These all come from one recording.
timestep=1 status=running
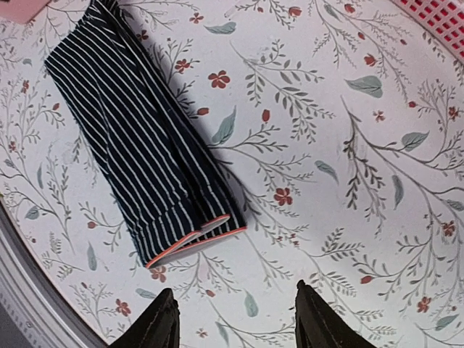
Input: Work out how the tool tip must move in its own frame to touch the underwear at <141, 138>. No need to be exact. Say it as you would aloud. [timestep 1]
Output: Left sixty-nine millimetres, then up thirty-six millimetres, then forward one hundred seven millimetres
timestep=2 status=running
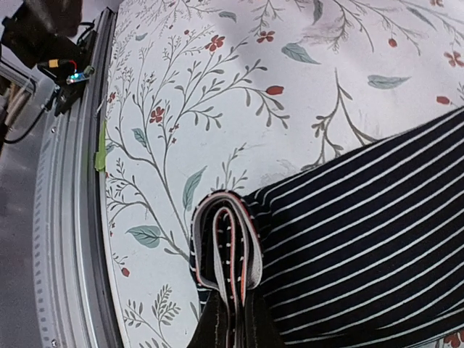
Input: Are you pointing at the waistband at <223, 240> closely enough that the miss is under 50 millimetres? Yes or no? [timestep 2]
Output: Yes
